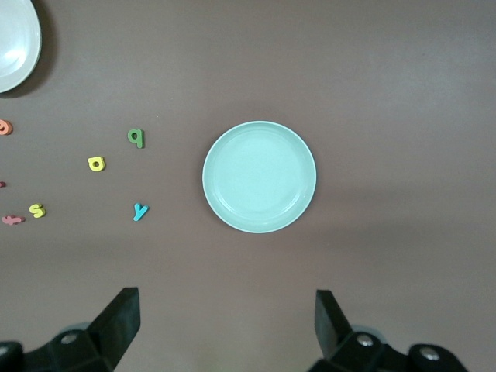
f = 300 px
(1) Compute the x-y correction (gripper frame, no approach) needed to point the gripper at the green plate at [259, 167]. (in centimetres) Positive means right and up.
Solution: (+3.1, +5.2)
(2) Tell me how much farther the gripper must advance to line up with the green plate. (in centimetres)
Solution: 38.6
